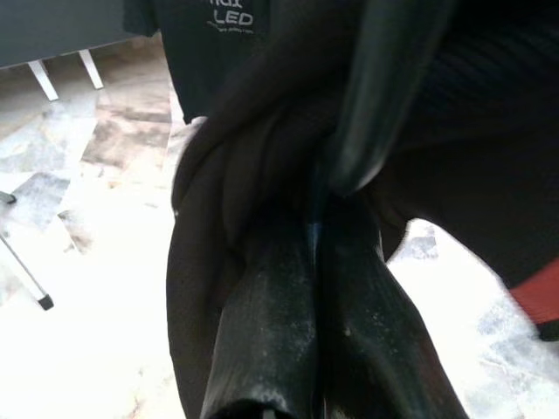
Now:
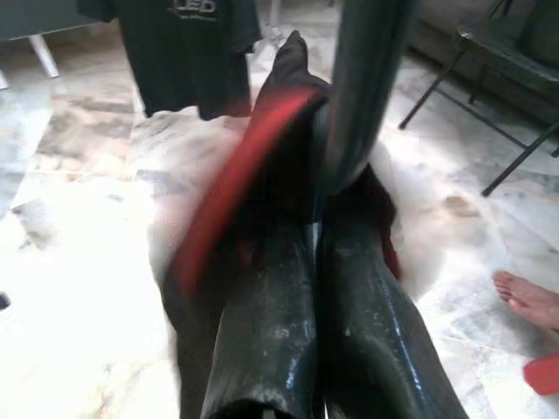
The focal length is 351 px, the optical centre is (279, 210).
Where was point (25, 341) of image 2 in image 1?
[66, 341]
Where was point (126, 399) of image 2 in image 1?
[157, 404]
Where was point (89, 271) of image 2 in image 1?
[125, 276]
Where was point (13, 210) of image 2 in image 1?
[59, 215]
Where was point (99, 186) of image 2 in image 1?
[137, 193]
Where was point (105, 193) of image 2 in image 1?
[142, 200]
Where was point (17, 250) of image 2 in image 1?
[61, 253]
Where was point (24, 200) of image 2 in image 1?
[68, 206]
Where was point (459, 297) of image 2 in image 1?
[499, 319]
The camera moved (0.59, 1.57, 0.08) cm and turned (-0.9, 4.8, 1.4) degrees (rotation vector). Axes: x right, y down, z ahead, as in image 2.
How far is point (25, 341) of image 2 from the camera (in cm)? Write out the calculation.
In image 1: (66, 341)
Lens distortion: small
Without the rotation = (66, 341) rotated by (0.9, -4.8, -1.4) degrees = (28, 348)
Parallax in y = 348 − 341 = 7 px, too small to triangulate
Depth by eye ≈ 77.8 cm
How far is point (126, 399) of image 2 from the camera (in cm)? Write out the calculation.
In image 1: (157, 404)
Lens distortion: small
Without the rotation = (157, 404) rotated by (0.9, -4.8, -1.4) degrees = (129, 406)
Parallax in y = 406 − 399 = 7 px, too small to triangulate
Depth by eye ≈ 72.4 cm
